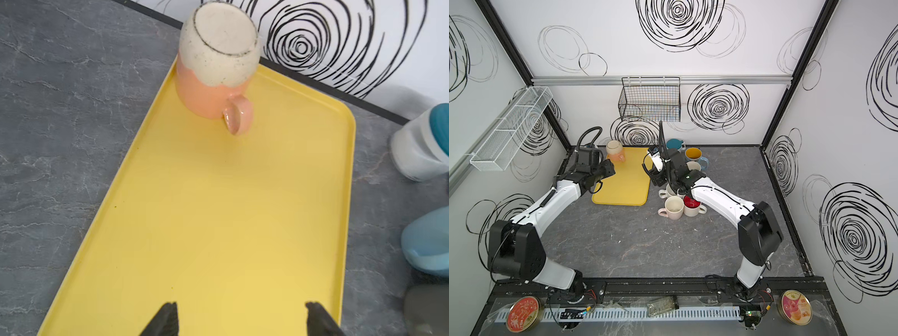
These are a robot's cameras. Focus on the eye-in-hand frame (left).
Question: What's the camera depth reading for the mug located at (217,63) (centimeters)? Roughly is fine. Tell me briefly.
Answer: The mug located at (217,63) sits 26cm from the camera.

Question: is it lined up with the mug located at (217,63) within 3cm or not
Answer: No

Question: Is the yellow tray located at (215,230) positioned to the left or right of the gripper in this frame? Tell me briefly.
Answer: Relative to the end effector, the yellow tray located at (215,230) falls on the left.

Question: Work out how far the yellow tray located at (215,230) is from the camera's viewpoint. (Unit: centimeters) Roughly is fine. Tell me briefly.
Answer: The depth of the yellow tray located at (215,230) is 28cm.

